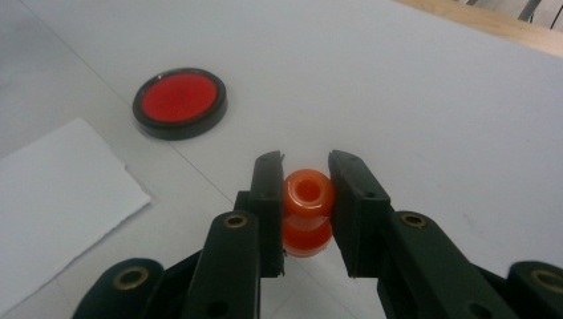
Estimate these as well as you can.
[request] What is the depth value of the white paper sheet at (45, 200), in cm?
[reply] 18
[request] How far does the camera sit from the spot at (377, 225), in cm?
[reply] 7
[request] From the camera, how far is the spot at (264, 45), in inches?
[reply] 11
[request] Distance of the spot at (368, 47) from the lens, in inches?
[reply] 11
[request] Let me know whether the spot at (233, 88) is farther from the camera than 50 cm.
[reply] no
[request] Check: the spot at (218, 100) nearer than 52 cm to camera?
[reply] yes
